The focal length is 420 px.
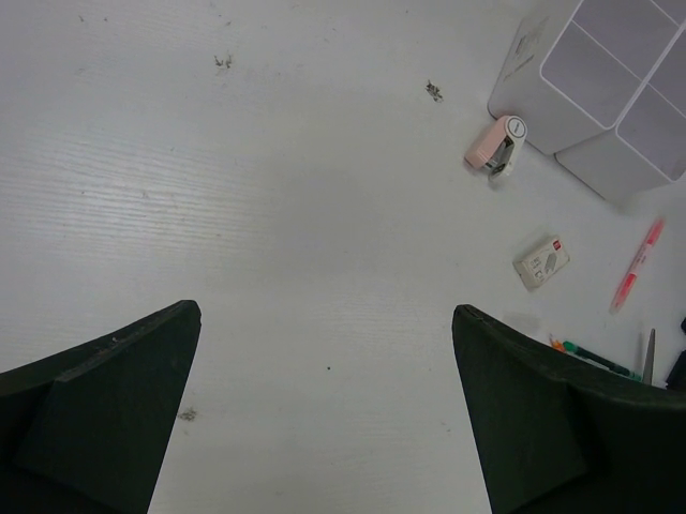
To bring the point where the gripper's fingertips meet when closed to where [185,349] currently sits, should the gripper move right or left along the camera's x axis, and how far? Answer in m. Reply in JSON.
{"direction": "left", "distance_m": 0.045}

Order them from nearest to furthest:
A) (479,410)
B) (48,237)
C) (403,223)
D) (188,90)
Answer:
(479,410) → (48,237) → (188,90) → (403,223)

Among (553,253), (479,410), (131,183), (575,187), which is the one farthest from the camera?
(575,187)

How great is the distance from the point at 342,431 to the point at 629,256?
0.38 metres

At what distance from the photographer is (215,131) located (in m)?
0.33

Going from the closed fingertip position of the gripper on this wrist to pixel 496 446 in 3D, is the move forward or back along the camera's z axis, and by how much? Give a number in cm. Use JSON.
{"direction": "back", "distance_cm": 4.1}

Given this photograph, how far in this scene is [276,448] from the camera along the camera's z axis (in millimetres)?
307

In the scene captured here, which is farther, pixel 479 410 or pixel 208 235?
pixel 208 235

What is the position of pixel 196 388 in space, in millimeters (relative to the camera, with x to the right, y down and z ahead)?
(-101, 88, 295)

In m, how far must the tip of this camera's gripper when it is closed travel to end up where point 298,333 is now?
0.18

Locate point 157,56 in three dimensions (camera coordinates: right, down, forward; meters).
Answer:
(-0.140, -0.160, 0.319)

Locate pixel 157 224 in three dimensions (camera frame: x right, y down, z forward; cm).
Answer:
(-13.2, -2.8, 30.2)

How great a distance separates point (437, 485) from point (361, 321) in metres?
0.15

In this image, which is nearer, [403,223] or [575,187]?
[403,223]

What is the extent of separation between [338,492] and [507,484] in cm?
25.2

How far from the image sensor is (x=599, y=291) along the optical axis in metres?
0.44

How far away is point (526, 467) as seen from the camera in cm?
9.1

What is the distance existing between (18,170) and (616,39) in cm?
49.5

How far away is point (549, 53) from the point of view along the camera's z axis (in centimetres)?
35.5

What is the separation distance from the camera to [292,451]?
311mm

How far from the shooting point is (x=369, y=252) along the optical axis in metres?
0.36

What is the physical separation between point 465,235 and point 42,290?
33.9 centimetres

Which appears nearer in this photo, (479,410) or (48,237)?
(479,410)

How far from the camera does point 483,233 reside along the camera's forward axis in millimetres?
400

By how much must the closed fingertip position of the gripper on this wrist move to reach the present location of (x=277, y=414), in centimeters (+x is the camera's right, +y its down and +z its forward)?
(-4.1, 9.6, 16.2)

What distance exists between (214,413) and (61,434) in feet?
0.77

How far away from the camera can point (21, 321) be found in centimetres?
26.6
